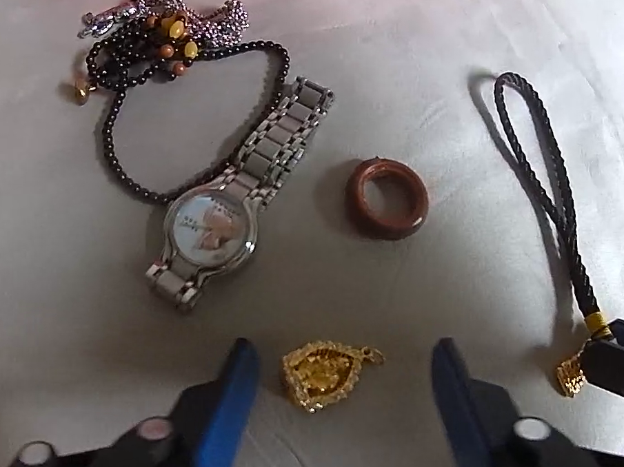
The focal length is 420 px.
The gold pendant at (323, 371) is where the silver watch has to end up. Which way does it move, left or right?
A. right
B. left
Answer:
A
Assuming the silver watch stays put, should the gold pendant be carried down or up in the picture to reach it?
A. up
B. down
Answer:
A
Quick one: the gold pendant narrower than 3 centimeters?
A. Yes
B. No
Answer:
A
